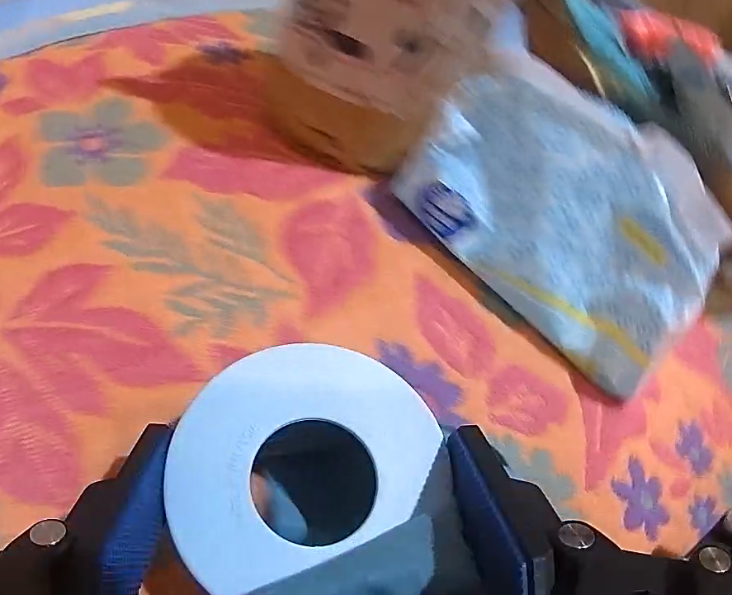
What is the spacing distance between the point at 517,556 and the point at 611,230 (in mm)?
142

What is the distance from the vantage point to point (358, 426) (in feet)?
0.380

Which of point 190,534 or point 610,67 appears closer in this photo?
point 190,534

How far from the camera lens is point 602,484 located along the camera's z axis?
161 millimetres

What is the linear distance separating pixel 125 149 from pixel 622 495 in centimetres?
24.0

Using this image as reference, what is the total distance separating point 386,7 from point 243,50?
0.128m

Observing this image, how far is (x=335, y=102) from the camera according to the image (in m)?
0.195

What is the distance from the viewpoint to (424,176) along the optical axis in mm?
193

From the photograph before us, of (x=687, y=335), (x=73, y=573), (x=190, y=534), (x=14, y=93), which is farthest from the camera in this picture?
(x=687, y=335)

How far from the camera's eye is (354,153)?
21.1cm

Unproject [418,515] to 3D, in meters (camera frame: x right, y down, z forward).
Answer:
(0.013, 0.048, 0.106)

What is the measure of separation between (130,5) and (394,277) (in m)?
0.270

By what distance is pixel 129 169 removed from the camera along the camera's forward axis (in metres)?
0.185

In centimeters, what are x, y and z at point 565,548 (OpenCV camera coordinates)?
(3.5, 4.2, 7.4)

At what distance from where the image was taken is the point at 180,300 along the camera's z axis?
0.521 feet

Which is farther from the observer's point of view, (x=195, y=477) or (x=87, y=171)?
(x=87, y=171)

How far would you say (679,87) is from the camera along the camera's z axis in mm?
204

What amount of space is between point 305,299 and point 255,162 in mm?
72

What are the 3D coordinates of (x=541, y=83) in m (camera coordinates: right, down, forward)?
(0.070, -0.083, 0.178)

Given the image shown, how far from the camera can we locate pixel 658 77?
0.716ft

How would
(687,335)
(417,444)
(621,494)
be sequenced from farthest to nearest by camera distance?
(687,335) → (621,494) → (417,444)

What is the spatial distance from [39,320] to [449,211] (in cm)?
15.2

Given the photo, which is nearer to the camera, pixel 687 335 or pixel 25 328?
pixel 25 328
